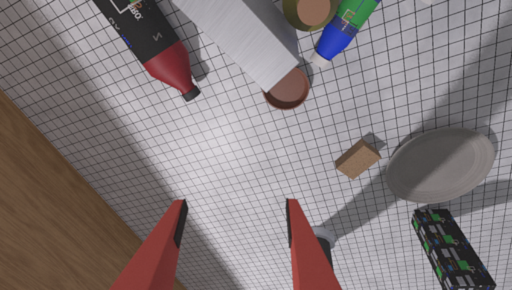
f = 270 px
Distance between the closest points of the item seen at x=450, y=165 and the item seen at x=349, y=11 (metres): 0.206 m
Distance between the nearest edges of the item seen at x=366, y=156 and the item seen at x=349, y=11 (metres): 0.161 m
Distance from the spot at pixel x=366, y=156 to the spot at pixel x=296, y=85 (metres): 0.186 m
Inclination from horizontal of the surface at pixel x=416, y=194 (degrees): 31°
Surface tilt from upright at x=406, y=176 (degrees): 90°
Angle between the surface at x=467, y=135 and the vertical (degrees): 59°
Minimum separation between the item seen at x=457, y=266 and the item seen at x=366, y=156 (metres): 0.177 m
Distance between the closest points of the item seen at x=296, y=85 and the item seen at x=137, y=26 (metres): 0.100 m
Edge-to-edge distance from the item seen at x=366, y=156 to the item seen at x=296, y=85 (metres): 0.136 m
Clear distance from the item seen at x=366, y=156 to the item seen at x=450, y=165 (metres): 0.021 m
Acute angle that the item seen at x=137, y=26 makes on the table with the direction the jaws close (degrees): 62°
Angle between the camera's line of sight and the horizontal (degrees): 55°
